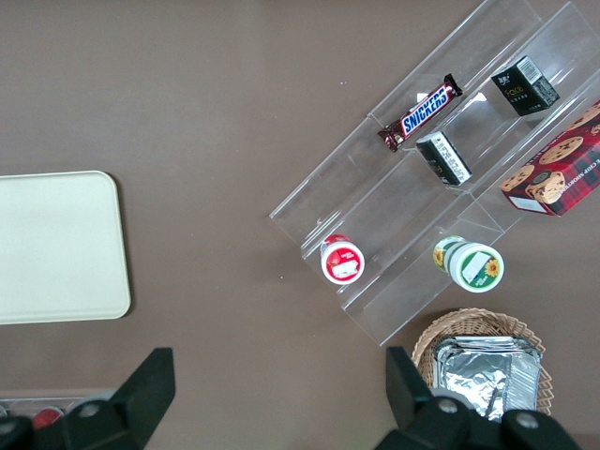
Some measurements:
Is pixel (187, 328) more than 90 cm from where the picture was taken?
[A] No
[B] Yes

[A] No

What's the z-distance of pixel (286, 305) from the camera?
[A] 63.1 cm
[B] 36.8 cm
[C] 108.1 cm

[A] 63.1 cm

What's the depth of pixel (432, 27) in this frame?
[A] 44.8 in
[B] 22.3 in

[B] 22.3 in

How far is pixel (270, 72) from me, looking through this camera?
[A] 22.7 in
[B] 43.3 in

[A] 22.7 in

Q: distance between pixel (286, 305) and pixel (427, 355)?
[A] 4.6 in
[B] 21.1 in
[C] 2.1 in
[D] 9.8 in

[D] 9.8 in

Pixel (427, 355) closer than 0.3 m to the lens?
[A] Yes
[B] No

[B] No

